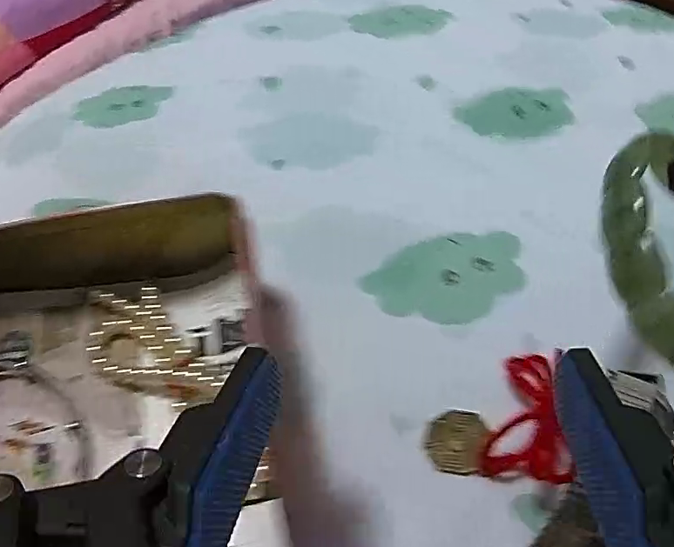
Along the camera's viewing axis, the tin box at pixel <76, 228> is 188 mm out.
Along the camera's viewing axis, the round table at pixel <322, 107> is 283 mm out.
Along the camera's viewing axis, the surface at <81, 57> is 698 mm out.
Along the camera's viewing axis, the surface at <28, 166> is 275 mm out.
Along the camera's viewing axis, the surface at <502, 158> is 248 mm out.
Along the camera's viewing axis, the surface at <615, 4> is 333 mm out.
